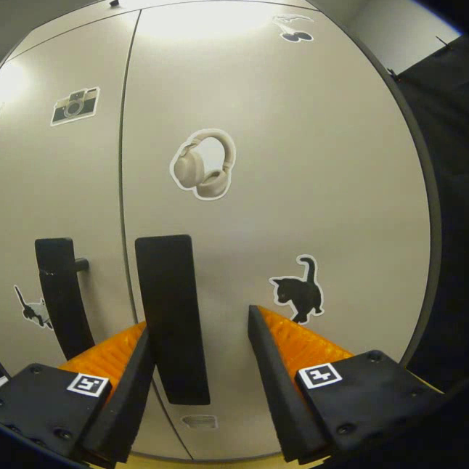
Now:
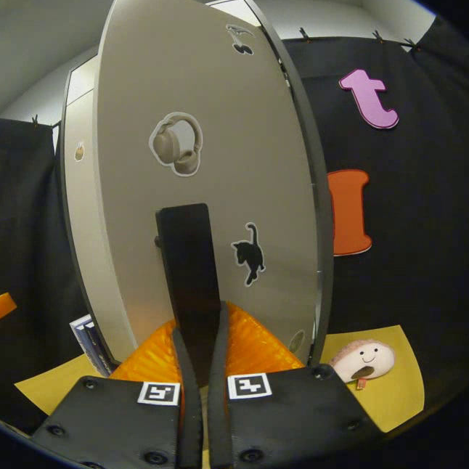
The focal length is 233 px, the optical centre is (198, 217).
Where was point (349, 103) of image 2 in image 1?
hidden
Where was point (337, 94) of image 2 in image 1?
hidden
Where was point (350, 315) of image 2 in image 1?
hidden
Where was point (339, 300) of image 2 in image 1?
hidden
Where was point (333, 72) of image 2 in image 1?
hidden
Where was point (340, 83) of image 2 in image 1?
hidden
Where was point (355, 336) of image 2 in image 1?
hidden
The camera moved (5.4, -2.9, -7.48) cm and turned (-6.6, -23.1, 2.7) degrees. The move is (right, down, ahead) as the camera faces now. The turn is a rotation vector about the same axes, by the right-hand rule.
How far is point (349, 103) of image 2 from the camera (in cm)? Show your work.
Match in image 1: hidden, so can't triangulate
Depth by eye ≈ 54.5 cm
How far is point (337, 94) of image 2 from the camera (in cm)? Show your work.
Match in image 1: hidden, so can't triangulate
Depth by eye ≈ 55.6 cm
